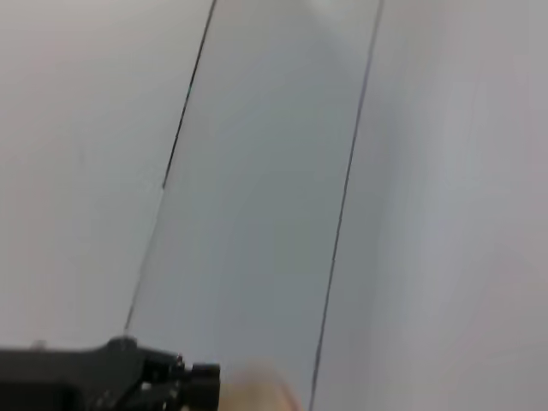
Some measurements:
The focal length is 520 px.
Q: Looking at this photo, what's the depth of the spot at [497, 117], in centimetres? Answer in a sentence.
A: The camera sees the spot at [497, 117] at a depth of 63.6 cm.
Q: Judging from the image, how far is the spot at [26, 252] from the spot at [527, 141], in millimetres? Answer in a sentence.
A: distance from the spot at [26, 252] to the spot at [527, 141] is roughly 705 mm
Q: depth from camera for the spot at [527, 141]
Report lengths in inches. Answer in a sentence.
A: The range from the camera to the spot at [527, 141] is 24.0 in.
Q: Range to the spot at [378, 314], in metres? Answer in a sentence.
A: Along the camera's viewing axis, the spot at [378, 314] is 0.647 m out.
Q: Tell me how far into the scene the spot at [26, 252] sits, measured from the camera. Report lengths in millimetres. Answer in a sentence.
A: The z-distance from the camera to the spot at [26, 252] is 783 mm.
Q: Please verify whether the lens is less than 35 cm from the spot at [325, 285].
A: no
